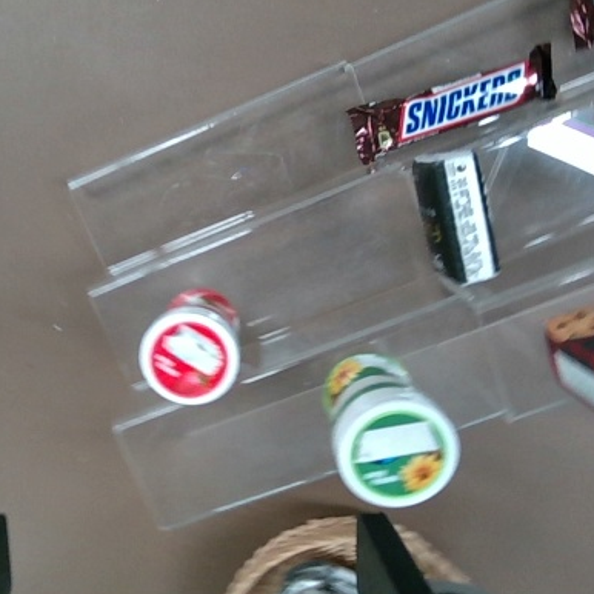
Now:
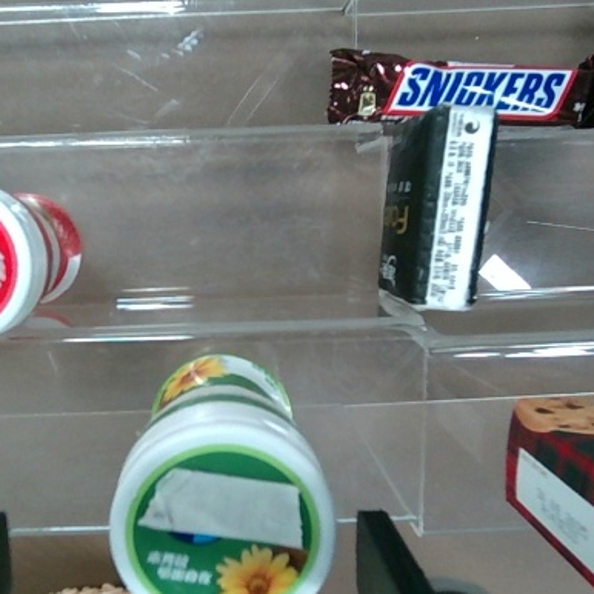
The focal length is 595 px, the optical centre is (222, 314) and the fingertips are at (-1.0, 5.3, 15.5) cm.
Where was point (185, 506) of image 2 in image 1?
[375, 448]
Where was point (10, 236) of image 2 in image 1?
[217, 333]
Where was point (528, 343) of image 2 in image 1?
[543, 284]
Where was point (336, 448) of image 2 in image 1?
[442, 385]
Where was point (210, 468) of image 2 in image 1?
[380, 426]
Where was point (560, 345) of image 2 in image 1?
[564, 279]
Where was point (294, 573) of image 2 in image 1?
[440, 462]
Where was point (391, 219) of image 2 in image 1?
[429, 231]
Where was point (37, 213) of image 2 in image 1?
[208, 305]
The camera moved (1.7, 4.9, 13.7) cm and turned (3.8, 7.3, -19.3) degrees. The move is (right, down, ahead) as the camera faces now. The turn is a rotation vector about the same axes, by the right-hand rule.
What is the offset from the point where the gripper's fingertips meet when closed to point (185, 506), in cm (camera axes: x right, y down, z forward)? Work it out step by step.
In image 1: (375, 448)
Lens distortion: small
Without the rotation = (375, 448) rotated by (-3.8, -7.3, 19.3) degrees = (241, 517)
Disparity in x = 241 − 185 = 56 px
Pixels from centre = 241 − 222 = 19 px
Depth = (focal length × move right − pixels from centre × move ahead) / disparity = (595 × 1.7 − 19 × 13.7) / 56 = (1011.5 − 260.3) / 56 = 751.2 / 56 = 13.4 cm
Right of the camera = (x − centre x) × depth / focal length = (185 − 222) × 13.4 / 595 = -0.8 cm
Down from the camera = (y − centre y) × depth / focal length = (506 − 314) × 13.4 / 595 = 4.3 cm
From the fingertips = (right, down, depth) − fingertips = (-0.8, 4.3, 13.4) − (-1.0, 5.3, 15.5) = (0.2, -1.0, -2.1) cm
Is that point where the fingertips would close? maybe
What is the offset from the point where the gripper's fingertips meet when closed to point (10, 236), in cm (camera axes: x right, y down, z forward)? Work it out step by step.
In image 1: (217, 333)
Lens distortion: small
Without the rotation = (217, 333) rotated by (-3.8, -7.3, 19.3) degrees = (129, 357)
Disparity in y = 357 − 236 = 121 px
Pixels from centre = 357 − 314 = 43 px
Depth = (focal length × move down − pixels from centre × move ahead) / disparity = (595 × 4.9 − 43 × 13.7) / 121 = (2915.5 − 589.1) / 121 = 2326.4 / 121 = 19.2 cm
Right of the camera = (x − centre x) × depth / focal length = (10 − 222) × 19.2 / 595 = -6.8 cm
Down from the camera = (y − centre y) × depth / focal length = (236 − 314) × 19.2 / 595 = -2.5 cm
From the fingertips = (right, down, depth) − fingertips = (-6.8, -2.5, 19.2) − (-1.0, 5.3, 15.5) = (-5.8, -7.8, 3.7) cm
Is that point where the fingertips would close? no
